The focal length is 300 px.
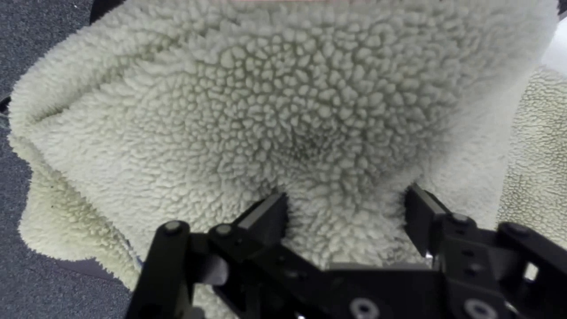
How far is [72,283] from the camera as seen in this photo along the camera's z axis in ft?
5.083

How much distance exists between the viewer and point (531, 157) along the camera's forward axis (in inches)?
13.84

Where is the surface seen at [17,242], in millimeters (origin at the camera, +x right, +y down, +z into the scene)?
(-1315, 420, 1527)

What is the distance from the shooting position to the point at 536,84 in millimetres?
360

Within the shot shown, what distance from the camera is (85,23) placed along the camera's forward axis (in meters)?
1.173

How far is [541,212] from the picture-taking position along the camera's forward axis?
345 millimetres

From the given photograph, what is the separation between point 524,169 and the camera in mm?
352

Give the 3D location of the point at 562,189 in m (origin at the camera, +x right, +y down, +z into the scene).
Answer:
(0.320, 0.034, 0.342)

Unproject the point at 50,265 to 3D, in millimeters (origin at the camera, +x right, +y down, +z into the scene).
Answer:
(-1157, 537, 1536)

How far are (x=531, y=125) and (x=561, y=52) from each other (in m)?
0.088

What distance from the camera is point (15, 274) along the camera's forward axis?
5.215ft

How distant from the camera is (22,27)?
1.214 m

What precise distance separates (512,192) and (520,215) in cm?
2.7

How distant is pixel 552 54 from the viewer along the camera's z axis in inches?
13.91

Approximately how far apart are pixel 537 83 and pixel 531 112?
3.4cm
